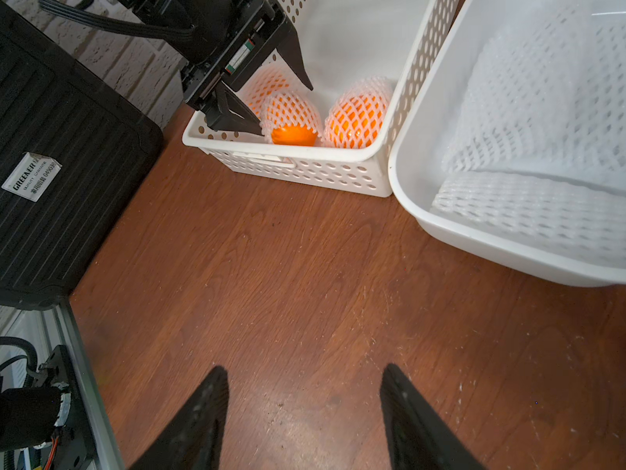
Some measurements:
TCP delta to the white perforated basket at (382, 38):
0.093 m right, 0.142 m up, 0.331 m forward
